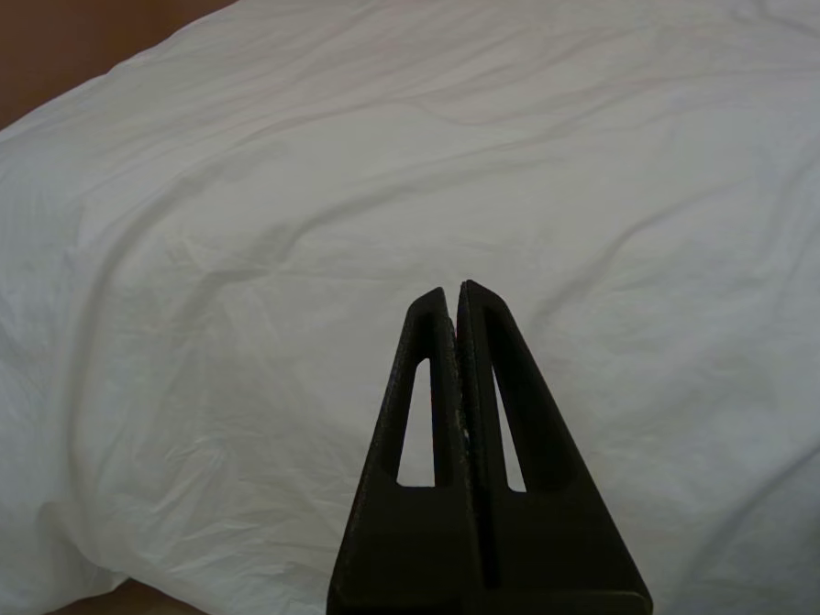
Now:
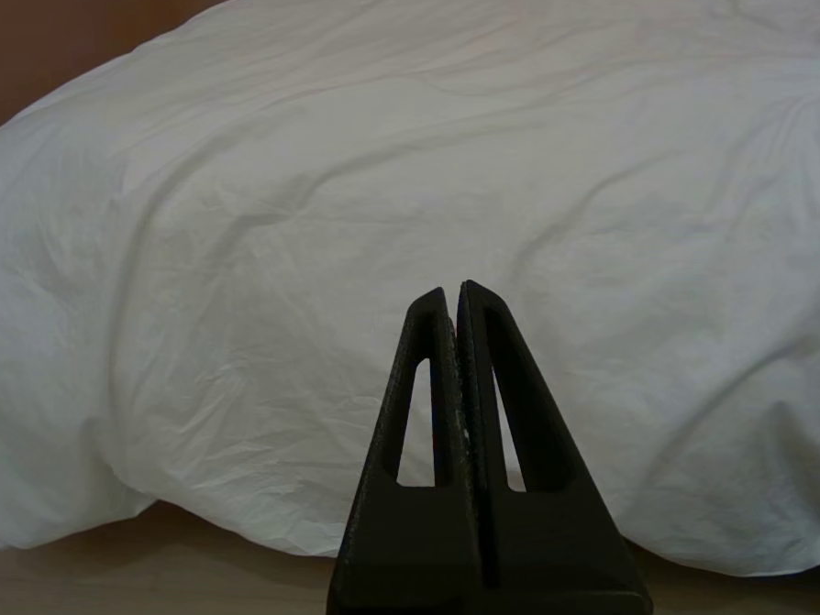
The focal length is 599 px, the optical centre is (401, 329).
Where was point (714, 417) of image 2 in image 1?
[769, 503]
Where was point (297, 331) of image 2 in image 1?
[280, 403]
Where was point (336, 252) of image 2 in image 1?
[322, 313]
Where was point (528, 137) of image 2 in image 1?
[543, 175]
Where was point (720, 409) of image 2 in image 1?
[776, 494]
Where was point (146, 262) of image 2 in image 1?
[106, 325]
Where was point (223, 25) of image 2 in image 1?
[205, 40]
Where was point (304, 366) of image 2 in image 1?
[290, 442]
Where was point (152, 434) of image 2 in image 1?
[121, 514]
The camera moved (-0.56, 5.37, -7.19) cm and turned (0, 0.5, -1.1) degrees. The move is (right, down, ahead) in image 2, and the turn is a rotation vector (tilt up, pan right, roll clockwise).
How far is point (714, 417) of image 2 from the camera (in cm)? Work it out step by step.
Same point in image 1: (769, 503)
Lens distortion: small
Corrected for the turn = (769, 503) rotated by (0, -0.5, 1.1) degrees = (758, 509)
Disparity in y = 509 − 417 = 92 px
Pixels from centre = 509 − 329 = 180 px
Depth = (focal length × move down − pixels from centre × move ahead) / disparity = (599 × 5.37 − 180 × (-7.19)) / 92 = (3216.63 − (-1294.2)) / 92 = 4510.83 / 92 = 49.0 cm
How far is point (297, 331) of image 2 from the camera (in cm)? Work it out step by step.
Same point in image 1: (280, 403)
Lens distortion: small
Corrected for the turn = (280, 403) rotated by (0, -0.5, 1.1) degrees = (273, 401)
Disparity in y = 401 − 331 = 70 px
Pixels from centre = 401 − 329 = 72 px
Depth = (focal length × move down − pixels from centre × move ahead) / disparity = (599 × 5.37 − 72 × (-7.19)) / 70 = (3216.63 − (-517.68)) / 70 = 3734.31 / 70 = 53.3 cm
